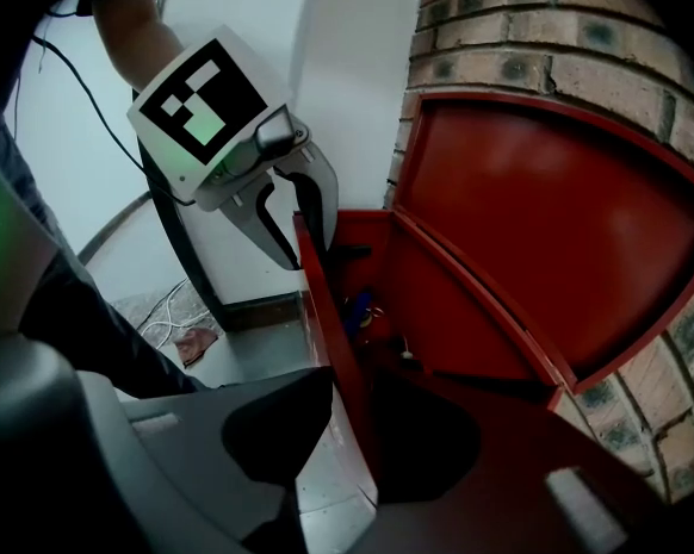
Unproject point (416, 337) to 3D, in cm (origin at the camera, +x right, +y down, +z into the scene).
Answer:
(12.3, 10.8, 29.5)

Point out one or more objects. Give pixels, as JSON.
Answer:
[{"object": "white wall", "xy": [333, 50]}]

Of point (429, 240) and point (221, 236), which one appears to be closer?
point (429, 240)

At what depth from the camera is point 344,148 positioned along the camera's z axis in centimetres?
28.4

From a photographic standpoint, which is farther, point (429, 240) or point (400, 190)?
point (400, 190)

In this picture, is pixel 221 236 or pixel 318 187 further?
pixel 221 236

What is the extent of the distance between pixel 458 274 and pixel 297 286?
599 millimetres

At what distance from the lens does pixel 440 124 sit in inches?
7.56

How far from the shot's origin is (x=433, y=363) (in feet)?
0.849

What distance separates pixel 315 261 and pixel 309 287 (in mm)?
32

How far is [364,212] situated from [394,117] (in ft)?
0.656

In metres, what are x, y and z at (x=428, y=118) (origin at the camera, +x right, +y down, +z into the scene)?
(0.124, -0.247, 0.208)

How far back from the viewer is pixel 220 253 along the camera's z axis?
1.635 ft

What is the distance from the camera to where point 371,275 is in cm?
40.1

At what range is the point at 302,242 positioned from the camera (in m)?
0.194

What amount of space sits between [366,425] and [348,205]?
14.41 inches

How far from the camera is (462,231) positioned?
20.0 centimetres

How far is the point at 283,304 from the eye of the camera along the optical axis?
698mm
